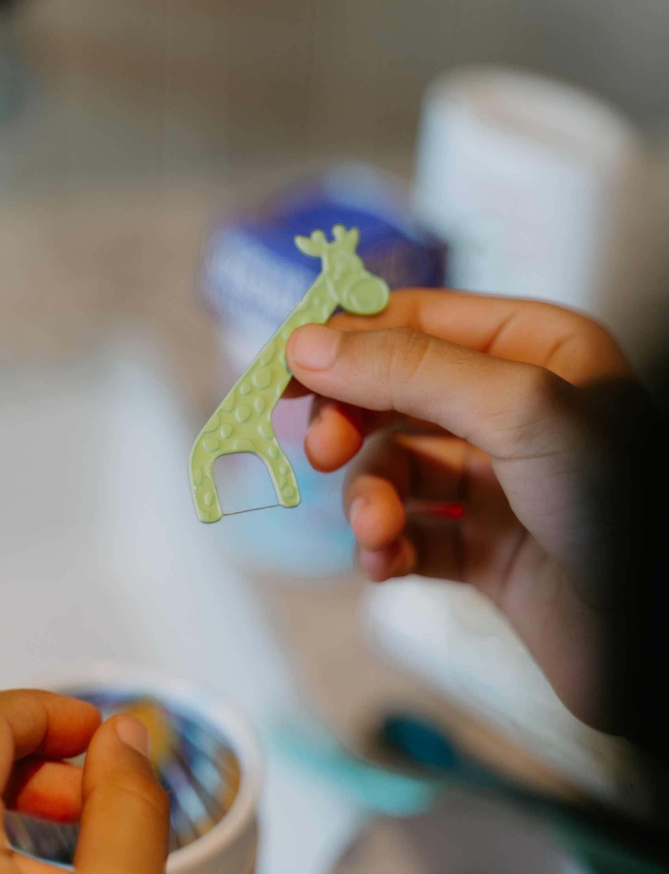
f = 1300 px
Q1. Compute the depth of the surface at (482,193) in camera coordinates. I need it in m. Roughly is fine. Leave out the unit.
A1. 0.44

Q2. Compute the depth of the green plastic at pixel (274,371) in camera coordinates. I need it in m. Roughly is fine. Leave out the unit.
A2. 0.29

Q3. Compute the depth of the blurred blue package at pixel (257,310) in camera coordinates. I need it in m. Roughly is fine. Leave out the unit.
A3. 0.41

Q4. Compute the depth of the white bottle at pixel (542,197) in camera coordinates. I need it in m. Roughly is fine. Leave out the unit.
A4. 0.42

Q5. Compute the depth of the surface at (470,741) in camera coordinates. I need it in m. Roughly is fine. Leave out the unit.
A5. 0.39

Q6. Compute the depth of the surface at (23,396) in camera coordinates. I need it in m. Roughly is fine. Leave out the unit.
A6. 0.50

